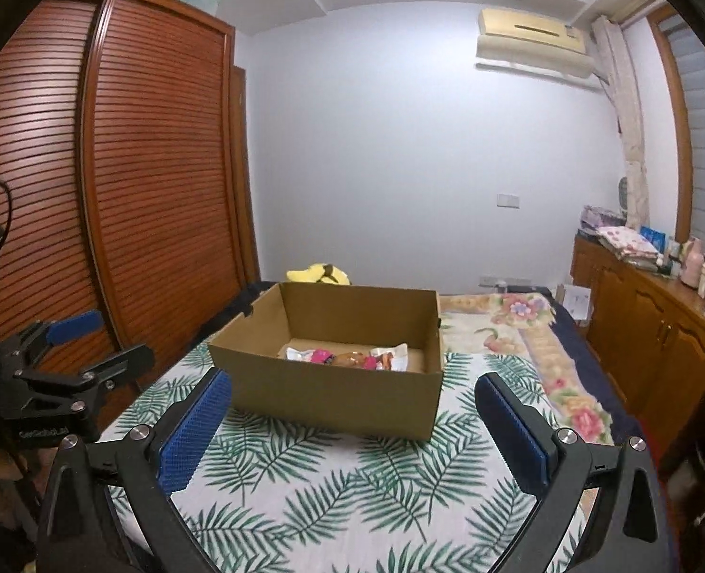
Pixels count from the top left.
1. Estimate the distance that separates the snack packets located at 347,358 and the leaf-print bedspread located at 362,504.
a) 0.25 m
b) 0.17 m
a)
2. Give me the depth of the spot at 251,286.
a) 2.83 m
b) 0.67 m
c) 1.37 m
c)
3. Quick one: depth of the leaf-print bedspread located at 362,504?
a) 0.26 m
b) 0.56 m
a)
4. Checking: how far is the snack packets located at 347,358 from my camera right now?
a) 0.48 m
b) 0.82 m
a)
